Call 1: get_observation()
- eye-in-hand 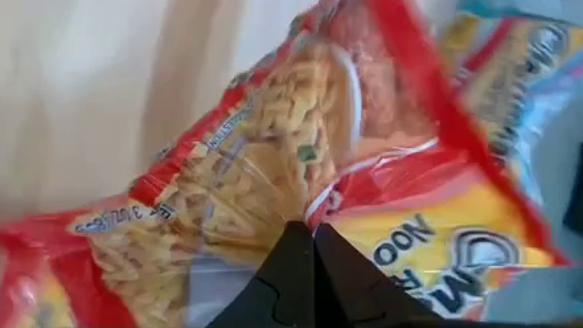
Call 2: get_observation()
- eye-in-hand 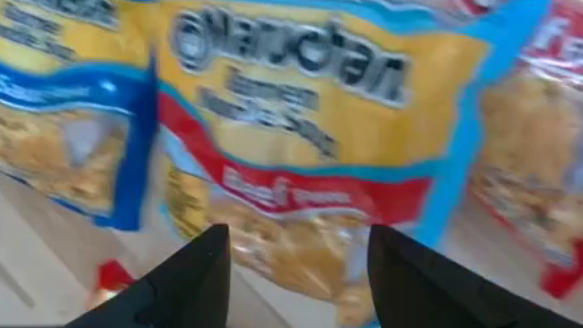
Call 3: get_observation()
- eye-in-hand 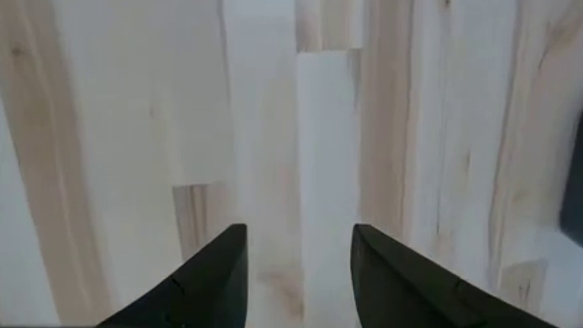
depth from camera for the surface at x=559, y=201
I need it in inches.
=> ~14.4 inches
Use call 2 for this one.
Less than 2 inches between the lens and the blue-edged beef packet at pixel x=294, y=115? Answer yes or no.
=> no
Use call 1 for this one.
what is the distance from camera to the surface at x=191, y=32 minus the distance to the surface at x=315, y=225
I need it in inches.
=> ~5.1 inches
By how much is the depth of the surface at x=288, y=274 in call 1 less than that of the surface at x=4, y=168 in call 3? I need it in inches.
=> 6.6 inches
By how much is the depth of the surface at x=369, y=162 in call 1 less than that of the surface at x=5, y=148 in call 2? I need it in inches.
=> 3.4 inches
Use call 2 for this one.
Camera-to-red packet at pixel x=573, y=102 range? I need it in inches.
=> ~4.7 inches
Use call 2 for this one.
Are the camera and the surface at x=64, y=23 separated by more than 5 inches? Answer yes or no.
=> yes
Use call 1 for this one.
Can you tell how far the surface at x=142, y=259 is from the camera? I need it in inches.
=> ~4.3 inches
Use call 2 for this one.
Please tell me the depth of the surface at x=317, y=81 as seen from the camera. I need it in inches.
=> ~4.9 inches
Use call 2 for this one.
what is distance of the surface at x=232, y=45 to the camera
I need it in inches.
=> ~5.6 inches
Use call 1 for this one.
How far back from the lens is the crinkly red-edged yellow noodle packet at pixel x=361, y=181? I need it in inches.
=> ~4.8 inches
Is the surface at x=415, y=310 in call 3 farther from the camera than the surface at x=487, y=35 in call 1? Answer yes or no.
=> no
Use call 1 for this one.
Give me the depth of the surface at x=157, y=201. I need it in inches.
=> ~4.3 inches
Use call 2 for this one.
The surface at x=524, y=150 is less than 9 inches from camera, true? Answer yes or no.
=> yes
